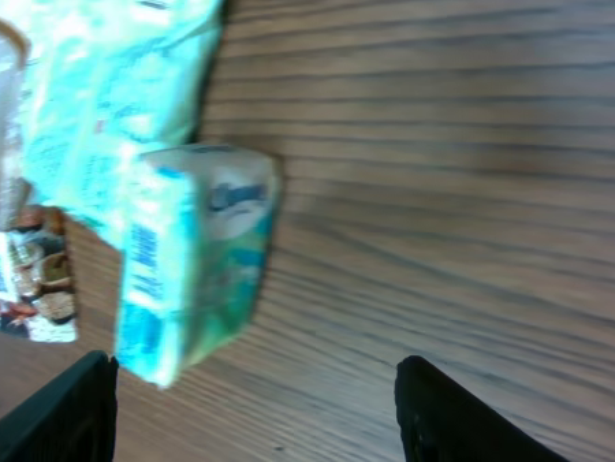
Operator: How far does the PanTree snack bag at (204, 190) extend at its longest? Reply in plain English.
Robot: The real-world length of the PanTree snack bag at (204, 190) comes to approximately 7.4 centimeters.
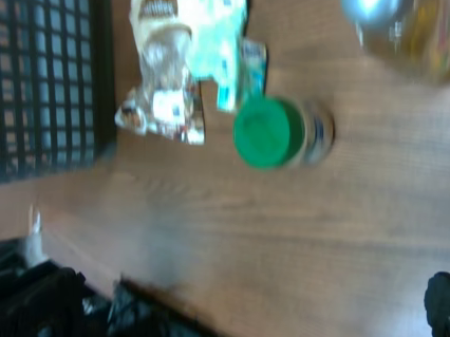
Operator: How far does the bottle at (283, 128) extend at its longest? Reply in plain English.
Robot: The real-world length of the bottle at (283, 128) comes to approximately 9.9 centimeters.
